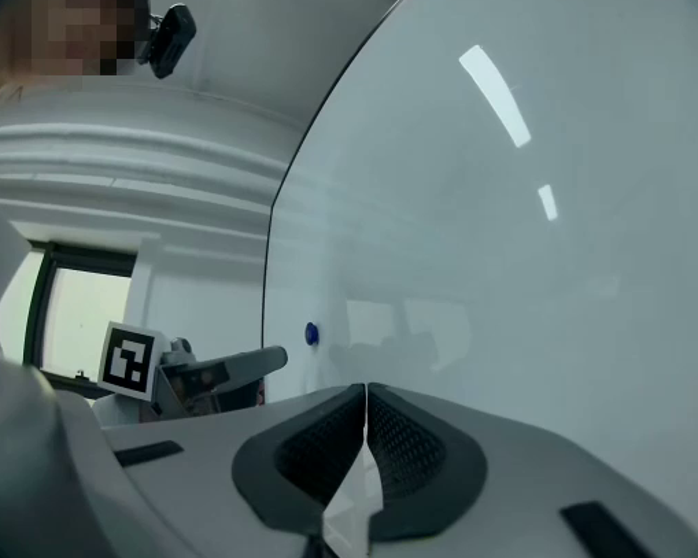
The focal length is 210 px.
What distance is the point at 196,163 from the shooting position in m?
0.85

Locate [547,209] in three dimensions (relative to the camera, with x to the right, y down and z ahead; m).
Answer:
(0.090, -0.033, 0.069)

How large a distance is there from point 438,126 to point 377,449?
0.21 metres

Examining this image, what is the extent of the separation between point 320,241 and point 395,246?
155 millimetres

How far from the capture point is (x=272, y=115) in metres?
1.66

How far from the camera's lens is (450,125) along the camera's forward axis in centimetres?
12.0

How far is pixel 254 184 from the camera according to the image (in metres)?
1.05

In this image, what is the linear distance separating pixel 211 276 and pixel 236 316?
0.28 m

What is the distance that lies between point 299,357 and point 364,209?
0.23 metres

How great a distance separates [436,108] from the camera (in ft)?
0.43

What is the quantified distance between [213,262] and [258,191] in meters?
0.51

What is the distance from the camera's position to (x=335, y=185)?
0.898 ft

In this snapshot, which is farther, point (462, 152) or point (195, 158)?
point (195, 158)

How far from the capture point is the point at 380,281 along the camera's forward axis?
0.17m

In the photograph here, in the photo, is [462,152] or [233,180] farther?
[233,180]

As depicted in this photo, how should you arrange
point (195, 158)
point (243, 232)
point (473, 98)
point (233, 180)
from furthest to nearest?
point (243, 232) > point (233, 180) > point (195, 158) > point (473, 98)

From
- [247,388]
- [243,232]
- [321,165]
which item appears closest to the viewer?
[247,388]

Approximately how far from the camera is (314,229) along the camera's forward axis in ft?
1.04

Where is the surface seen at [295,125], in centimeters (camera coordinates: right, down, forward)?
(-55.5, -152.3, 178.3)

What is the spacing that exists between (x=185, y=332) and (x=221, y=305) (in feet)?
0.82

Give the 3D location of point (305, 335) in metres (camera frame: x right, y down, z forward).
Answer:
(-0.060, 0.076, 0.275)

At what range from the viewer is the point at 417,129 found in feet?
0.49

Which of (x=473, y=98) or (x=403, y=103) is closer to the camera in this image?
(x=473, y=98)
